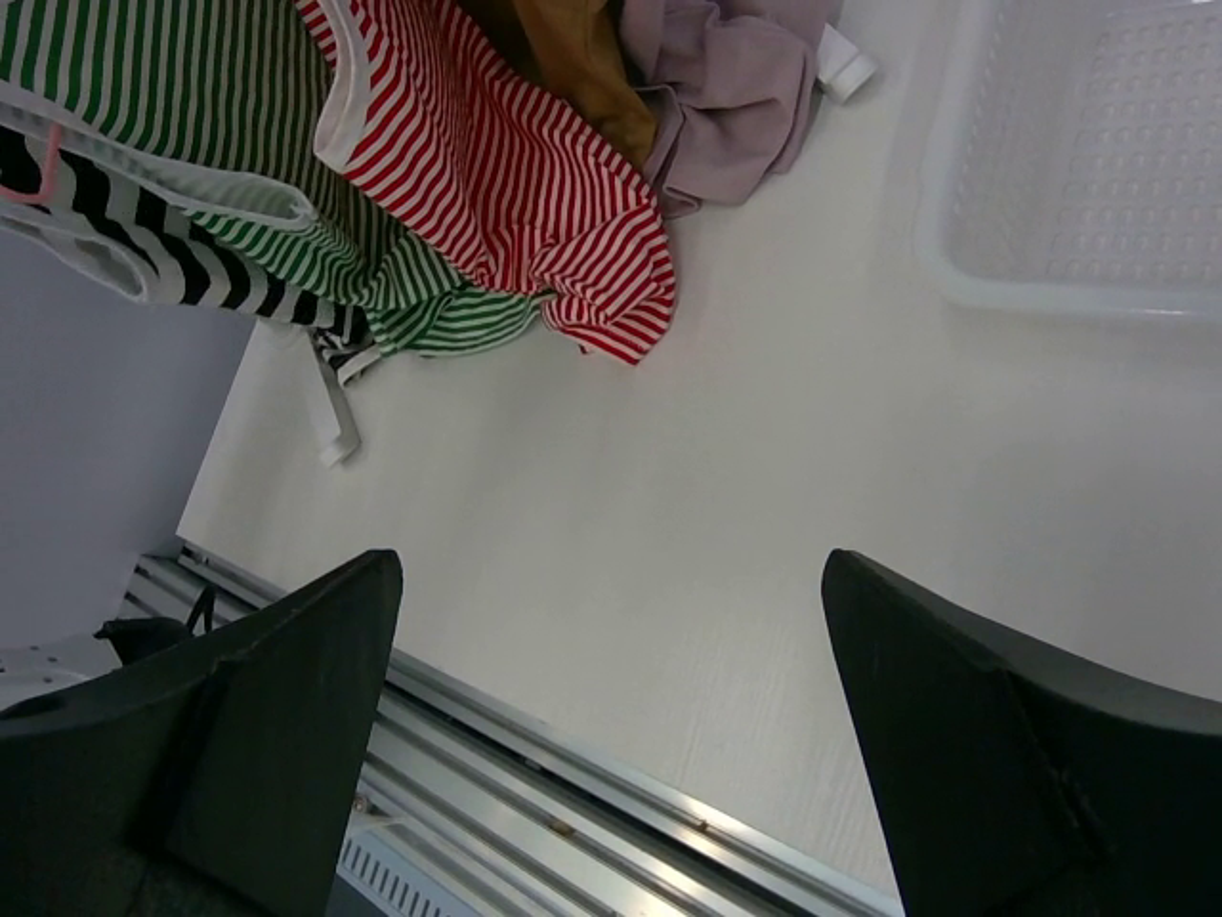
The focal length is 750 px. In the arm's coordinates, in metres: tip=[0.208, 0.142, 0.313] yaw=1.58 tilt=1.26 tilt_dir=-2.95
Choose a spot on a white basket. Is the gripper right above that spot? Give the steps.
White basket: at (1072, 199)
Spot straight below the gripper: (912, 665)
Gap right in the picture ~ 0.120 m
Gap up in the picture ~ 0.241 m
Picture right, in the arm's axes = (cos(yaw), sin(yaw)) = (cos(1.58), sin(1.58)) = (-0.009, 1.000)
Picture up, in the arm's axes = (-sin(yaw), cos(yaw)) = (-1.000, -0.009)
Move = gap right * picture right + gap up * picture up = 0.120 * (-0.009, 1.000) + 0.241 * (-1.000, -0.009) = (-0.242, 0.118) m
Target = tip + move = (0.208, 0.142) + (-0.242, 0.118) = (-0.034, 0.260) m
Length of the move = sqrt((-0.242)**2 + 0.118**2) = 0.269 m
Lined up (within 0.02 m)? 0.269 >= 0.02, so no
